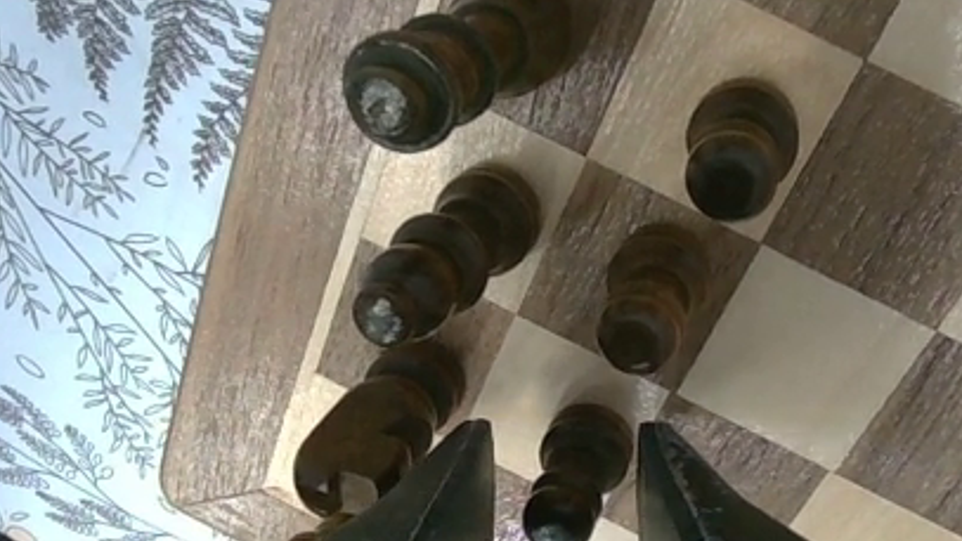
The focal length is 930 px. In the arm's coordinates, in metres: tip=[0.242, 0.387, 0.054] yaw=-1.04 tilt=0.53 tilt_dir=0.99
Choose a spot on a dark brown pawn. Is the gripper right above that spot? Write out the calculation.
Dark brown pawn: at (589, 442)
Where the gripper would land: (558, 449)
Gap right in the image ≈ 0.003 m
Gap up in the image ≈ -0.002 m
Image right, in the arm's axes = (cos(yaw), sin(yaw)) = (cos(-1.04), sin(-1.04)) = (0.506, -0.862)
Image up, in the arm's axes = (-sin(yaw), cos(yaw)) = (0.862, 0.506)
Move = gap right × image right + gap up × image up = 0.003 × (0.506, -0.862) + (-0.002) × (0.862, 0.506) = (0.000, -0.004) m
Target = tip + move = (0.242, 0.387) + (0.000, -0.004) = (0.242, 0.383) m
Length of the move = √(0.000² + (-0.004)²) = 0.004 m
Lined up (within 0.02 m)? 0.004 < 0.02, so yes
